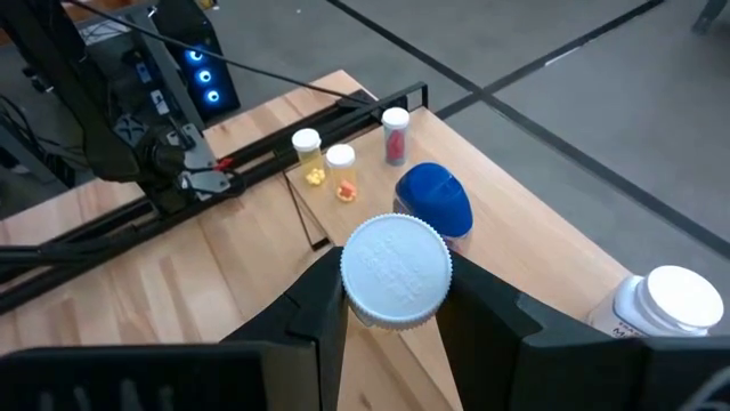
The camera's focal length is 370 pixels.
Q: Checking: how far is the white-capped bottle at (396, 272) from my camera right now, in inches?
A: 3.5 in
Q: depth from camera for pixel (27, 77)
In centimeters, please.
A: 231.1 cm
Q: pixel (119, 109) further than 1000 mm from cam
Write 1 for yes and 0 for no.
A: 0
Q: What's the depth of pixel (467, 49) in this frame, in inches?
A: 91.6 in
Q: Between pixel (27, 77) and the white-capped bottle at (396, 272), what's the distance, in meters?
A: 3.168 m
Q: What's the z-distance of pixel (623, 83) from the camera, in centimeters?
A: 199.8 cm
